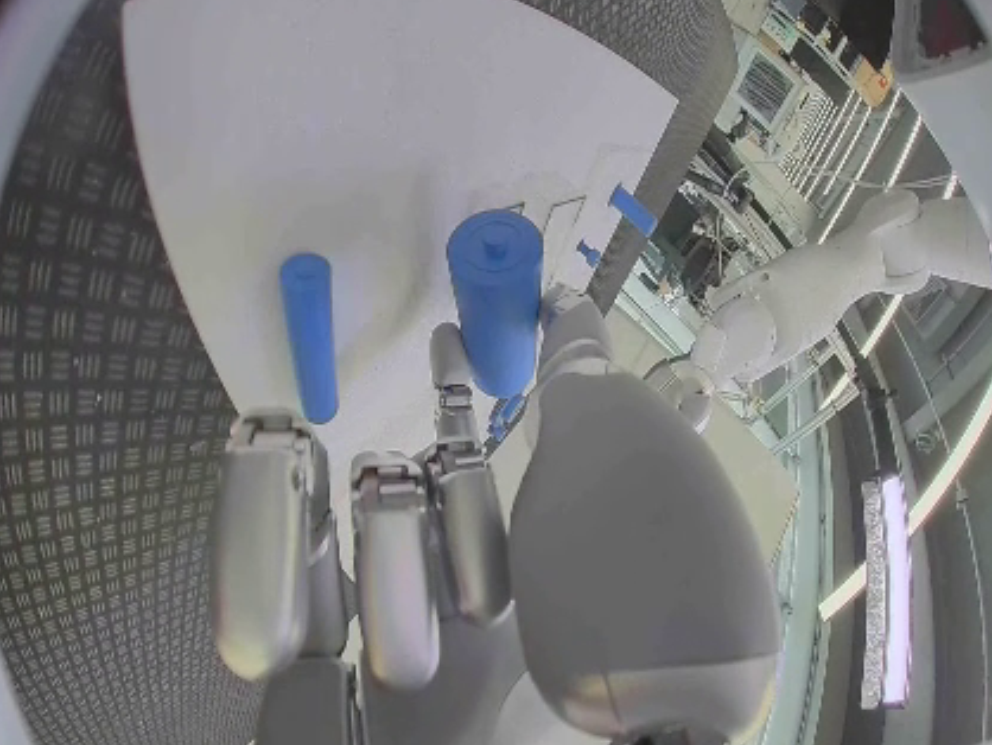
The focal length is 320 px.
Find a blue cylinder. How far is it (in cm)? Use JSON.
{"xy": [307, 281], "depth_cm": 7.0}
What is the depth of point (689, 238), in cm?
154.5
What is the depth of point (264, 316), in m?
0.08
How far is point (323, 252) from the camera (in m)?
0.08
